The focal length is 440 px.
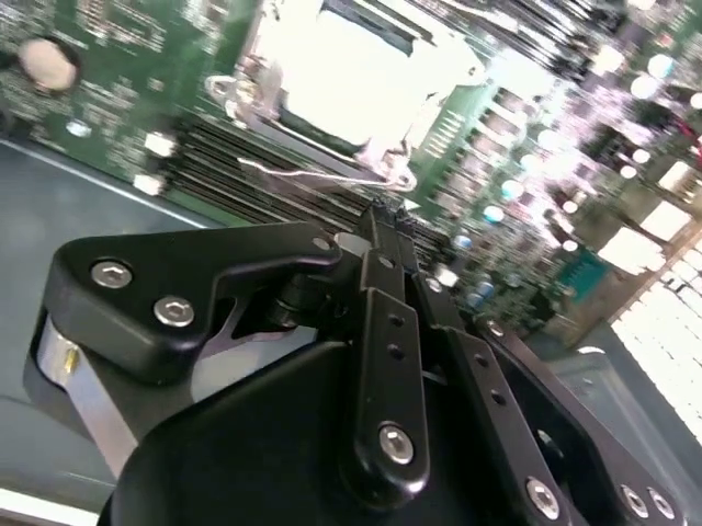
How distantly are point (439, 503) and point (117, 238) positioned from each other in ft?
0.23

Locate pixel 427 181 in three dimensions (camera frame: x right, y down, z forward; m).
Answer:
(0.038, -0.038, 0.210)

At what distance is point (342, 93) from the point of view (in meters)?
0.18

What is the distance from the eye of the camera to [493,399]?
82mm

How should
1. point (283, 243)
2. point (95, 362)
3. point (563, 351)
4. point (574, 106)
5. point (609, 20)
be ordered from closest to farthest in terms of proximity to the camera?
point (95, 362), point (283, 243), point (609, 20), point (574, 106), point (563, 351)

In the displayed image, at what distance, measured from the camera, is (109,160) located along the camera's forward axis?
0.21m

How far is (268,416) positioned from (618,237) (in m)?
0.19

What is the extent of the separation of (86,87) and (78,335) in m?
0.17

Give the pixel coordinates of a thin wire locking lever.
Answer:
(319,173)

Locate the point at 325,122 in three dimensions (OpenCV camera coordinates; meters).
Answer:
(-0.010, -0.060, 0.189)

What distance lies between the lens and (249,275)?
92mm

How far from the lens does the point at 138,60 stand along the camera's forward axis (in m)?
0.18

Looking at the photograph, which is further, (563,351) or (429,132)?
(563,351)

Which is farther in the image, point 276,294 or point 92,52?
point 92,52

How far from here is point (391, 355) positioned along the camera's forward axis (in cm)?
8.1

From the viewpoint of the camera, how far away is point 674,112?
0.582 ft

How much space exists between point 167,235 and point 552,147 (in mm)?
177

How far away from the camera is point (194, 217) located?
21.8 centimetres
